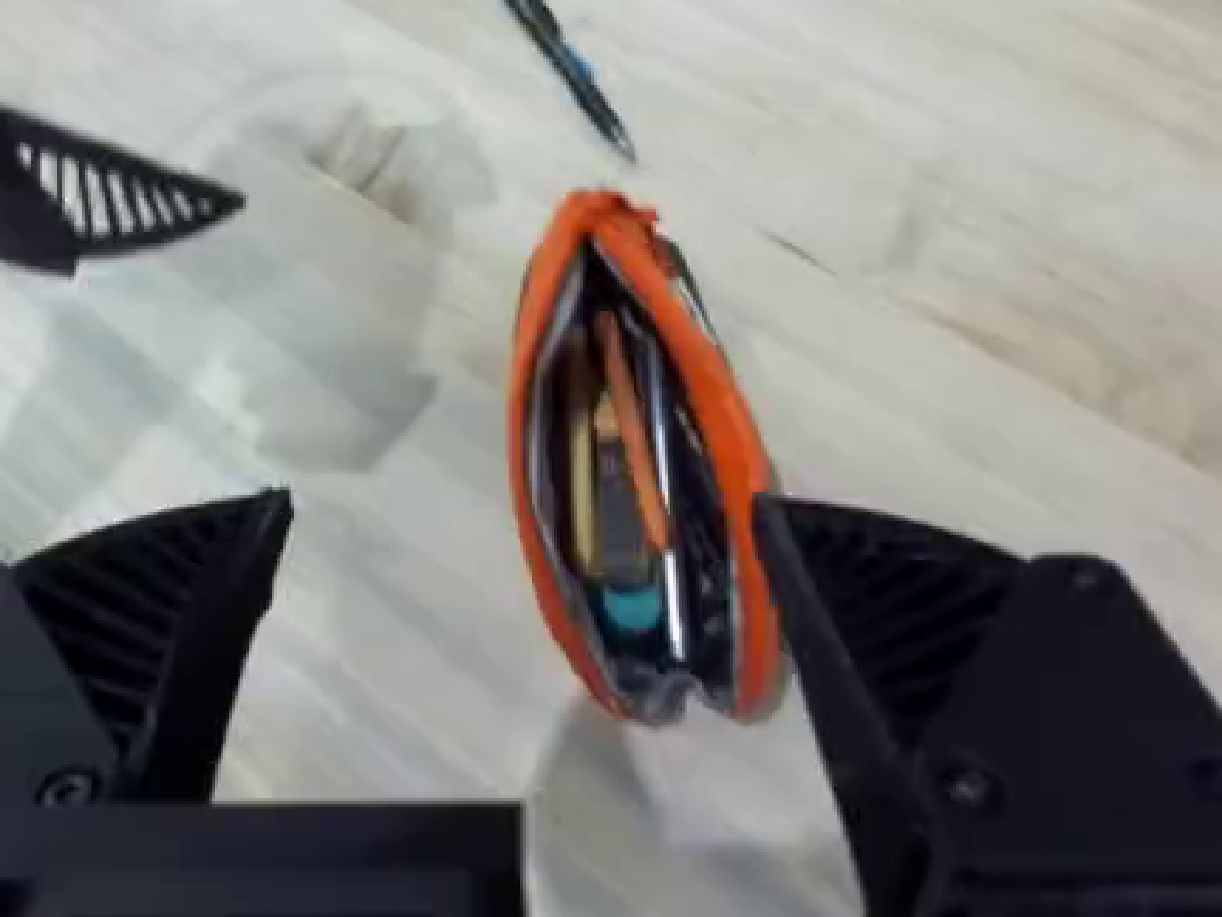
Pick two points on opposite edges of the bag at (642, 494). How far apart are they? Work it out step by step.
Real span ≈ 20.8 cm
Opposite edges: (628, 205), (654, 722)
Apparent span = √((654 - 628)² + (722 - 205)²) = 518 px
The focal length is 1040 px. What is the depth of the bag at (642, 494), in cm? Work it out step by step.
Distance from the camera = focal length × real span / apparent span = 1040 × 20.8 / 518 = 41.8 cm
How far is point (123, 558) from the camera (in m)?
0.15
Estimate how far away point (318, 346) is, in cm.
52.9
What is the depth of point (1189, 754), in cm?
11.0
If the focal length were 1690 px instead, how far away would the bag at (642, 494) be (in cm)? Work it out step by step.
Distance from the camera = focal length × real span / apparent span = 1690 × 20.8 / 518 = 67.9 cm
